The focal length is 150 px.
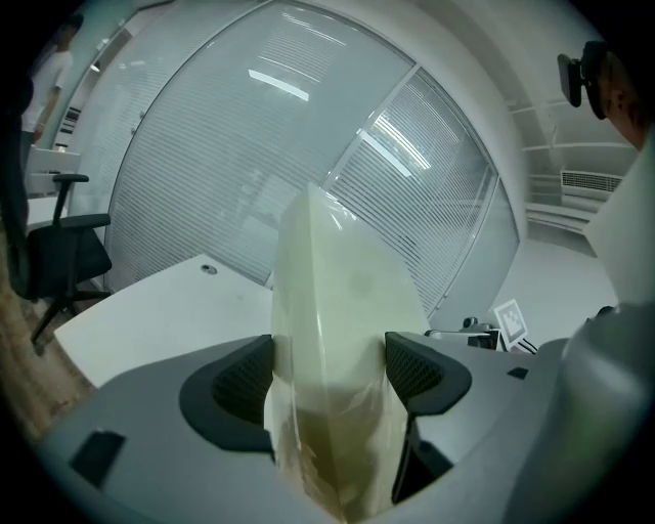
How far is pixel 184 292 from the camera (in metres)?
0.34

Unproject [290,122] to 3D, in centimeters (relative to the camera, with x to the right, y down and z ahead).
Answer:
(-15.6, -57.3, 50.2)

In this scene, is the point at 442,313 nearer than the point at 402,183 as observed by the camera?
No

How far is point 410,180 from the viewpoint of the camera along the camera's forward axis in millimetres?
682

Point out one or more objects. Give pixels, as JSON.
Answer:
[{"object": "folder", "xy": [338, 338]}]

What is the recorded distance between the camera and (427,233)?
0.79m

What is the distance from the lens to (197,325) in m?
0.28

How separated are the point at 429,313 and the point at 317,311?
1.22m

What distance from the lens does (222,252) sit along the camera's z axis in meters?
0.60

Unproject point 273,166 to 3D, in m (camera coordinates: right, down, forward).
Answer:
(-0.218, -0.381, 0.548)

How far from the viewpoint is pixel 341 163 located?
59.1cm

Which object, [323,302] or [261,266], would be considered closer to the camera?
[323,302]

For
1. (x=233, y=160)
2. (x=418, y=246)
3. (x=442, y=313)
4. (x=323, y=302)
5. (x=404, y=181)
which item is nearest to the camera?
(x=323, y=302)

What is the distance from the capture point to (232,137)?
0.47 metres

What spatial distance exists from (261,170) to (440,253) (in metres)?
1.07

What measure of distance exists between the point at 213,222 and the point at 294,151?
0.45m

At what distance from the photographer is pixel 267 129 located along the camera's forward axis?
1.619 ft

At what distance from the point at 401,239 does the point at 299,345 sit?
0.81 metres
